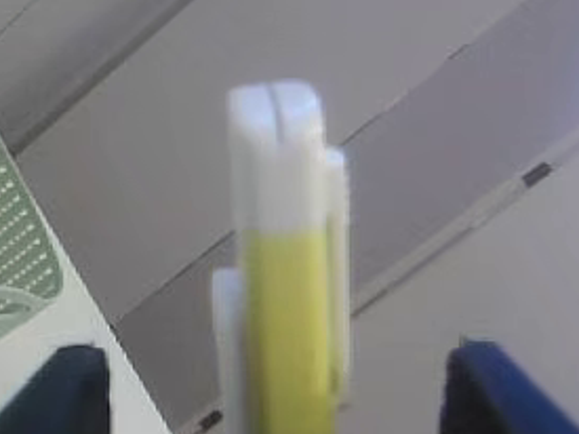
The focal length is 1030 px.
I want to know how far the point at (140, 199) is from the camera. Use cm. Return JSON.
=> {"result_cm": 205.0}
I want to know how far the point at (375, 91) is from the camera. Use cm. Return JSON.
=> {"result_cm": 195.7}
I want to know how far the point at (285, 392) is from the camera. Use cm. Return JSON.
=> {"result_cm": 10.8}
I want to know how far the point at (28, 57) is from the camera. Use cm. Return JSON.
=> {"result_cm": 184.3}
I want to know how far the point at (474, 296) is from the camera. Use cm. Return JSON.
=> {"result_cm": 168.0}
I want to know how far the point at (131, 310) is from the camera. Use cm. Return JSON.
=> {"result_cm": 208.7}
